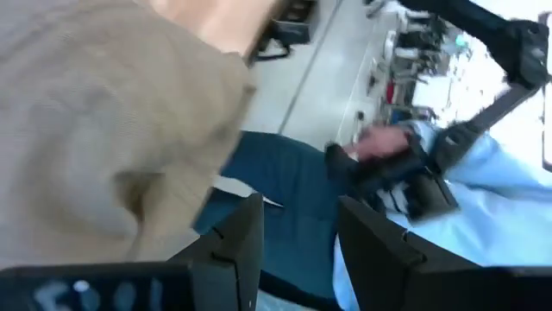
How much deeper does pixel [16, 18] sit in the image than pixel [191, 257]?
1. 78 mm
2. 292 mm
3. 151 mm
1
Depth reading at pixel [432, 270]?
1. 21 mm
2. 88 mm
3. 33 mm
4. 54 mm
4
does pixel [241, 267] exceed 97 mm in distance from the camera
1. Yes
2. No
2
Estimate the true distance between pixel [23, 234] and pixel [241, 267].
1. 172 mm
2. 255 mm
1
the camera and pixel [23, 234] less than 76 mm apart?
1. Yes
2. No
2
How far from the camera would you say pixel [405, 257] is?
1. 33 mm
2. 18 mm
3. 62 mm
3
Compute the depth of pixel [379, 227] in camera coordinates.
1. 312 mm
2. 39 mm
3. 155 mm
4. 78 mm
4
